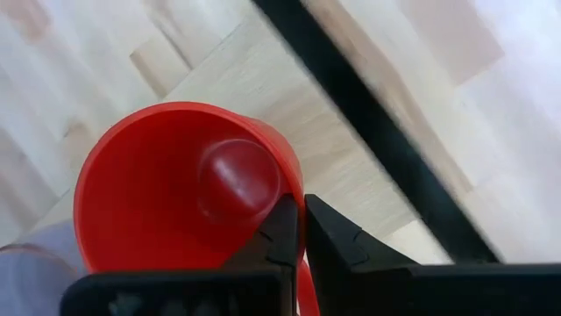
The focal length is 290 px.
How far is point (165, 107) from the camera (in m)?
0.104
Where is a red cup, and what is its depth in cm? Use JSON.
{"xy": [191, 168], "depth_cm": 16.4}
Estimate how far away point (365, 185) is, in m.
0.218
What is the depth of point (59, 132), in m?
0.313
